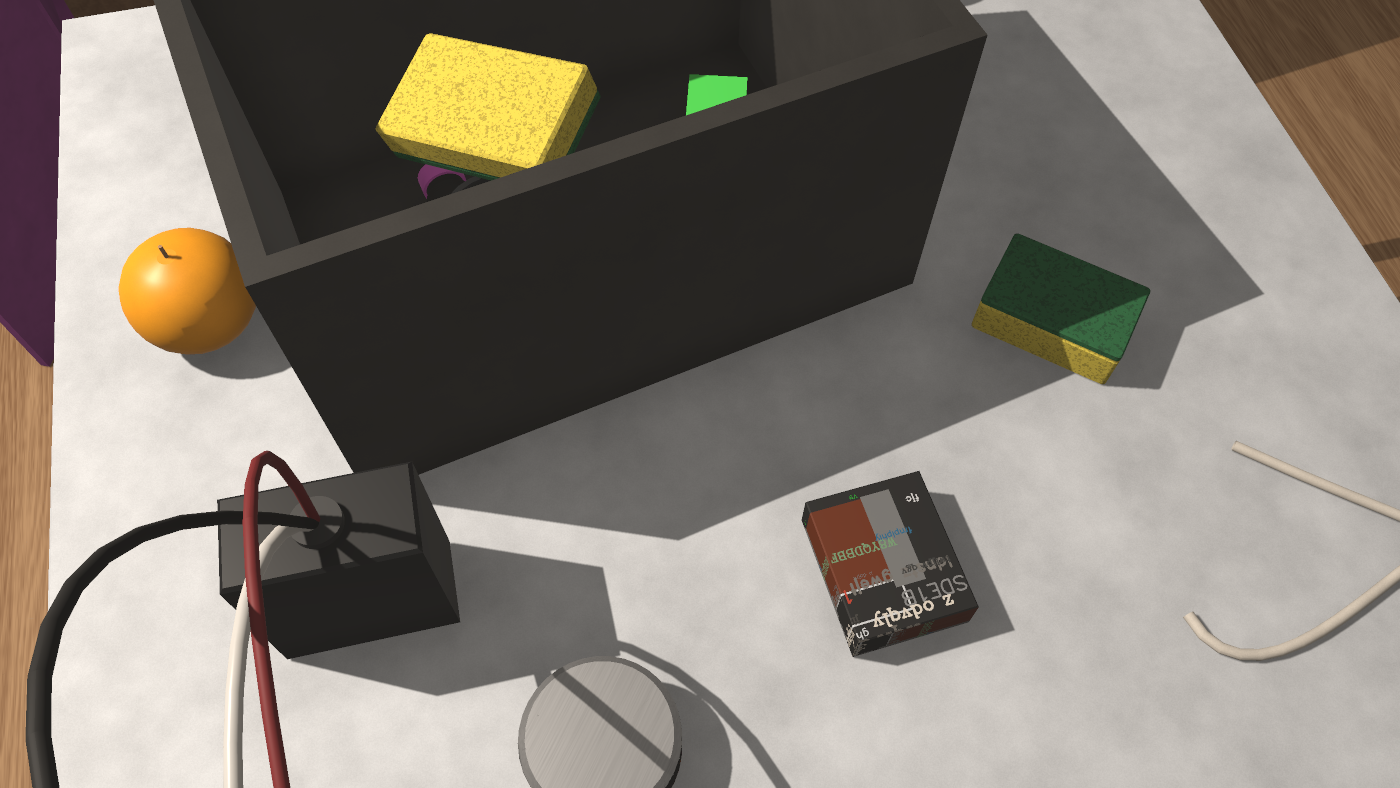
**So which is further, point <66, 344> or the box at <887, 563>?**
Of point <66, 344> and the box at <887, 563>, the more remote from the camera is point <66, 344>.

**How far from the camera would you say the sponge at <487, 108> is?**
From where the picture was taken, the sponge at <487, 108> is about 670mm away.

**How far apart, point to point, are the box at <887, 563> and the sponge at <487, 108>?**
Between the box at <887, 563> and the sponge at <487, 108>, the distance is 349mm.

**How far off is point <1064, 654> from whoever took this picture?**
The estimated depth of point <1064, 654> from the camera is 651mm.

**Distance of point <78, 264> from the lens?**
Looking through the camera, point <78, 264> is about 775mm away.

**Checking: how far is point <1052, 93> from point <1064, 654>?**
The 3D distance between point <1052, 93> and point <1064, 654> comes to 433mm.

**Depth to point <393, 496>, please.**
From the look of it, point <393, 496> is 573mm from the camera.

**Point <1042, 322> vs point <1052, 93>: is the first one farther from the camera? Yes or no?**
no

